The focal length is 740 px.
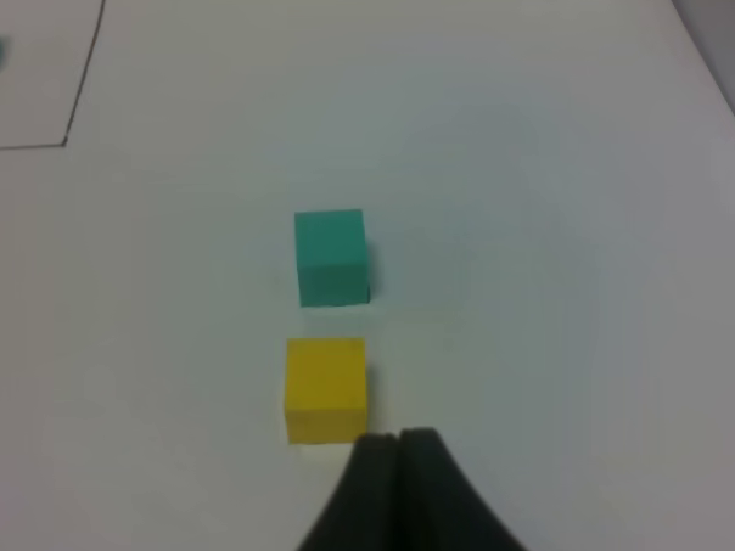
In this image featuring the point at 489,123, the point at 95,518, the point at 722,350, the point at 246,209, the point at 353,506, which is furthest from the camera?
the point at 489,123

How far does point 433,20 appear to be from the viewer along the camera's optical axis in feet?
2.078

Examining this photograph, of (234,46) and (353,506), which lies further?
(234,46)

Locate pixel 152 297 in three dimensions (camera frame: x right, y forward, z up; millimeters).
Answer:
(-128, 442, -13)

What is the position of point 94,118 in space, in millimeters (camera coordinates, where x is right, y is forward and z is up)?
(-197, 540, 113)

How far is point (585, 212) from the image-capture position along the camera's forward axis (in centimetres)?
49.6

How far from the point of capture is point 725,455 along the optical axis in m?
0.388

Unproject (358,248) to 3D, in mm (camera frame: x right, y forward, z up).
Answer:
(-5, 418, 15)

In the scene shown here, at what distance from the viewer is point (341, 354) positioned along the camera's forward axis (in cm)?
37.4

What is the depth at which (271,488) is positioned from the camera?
1.215ft

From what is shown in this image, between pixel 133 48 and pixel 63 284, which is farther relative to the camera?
pixel 133 48

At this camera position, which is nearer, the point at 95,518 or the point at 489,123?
the point at 95,518

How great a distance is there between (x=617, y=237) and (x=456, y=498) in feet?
1.381

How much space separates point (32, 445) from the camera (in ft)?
1.247

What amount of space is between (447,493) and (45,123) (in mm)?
520

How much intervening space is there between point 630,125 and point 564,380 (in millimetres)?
235

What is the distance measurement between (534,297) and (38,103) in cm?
38.2

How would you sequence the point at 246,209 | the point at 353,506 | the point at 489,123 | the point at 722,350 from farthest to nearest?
the point at 489,123, the point at 246,209, the point at 722,350, the point at 353,506

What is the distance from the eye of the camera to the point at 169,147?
523 millimetres

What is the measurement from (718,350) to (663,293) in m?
0.046

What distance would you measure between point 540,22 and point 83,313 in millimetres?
441

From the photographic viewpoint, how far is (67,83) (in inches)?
22.22

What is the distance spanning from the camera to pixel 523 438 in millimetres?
392
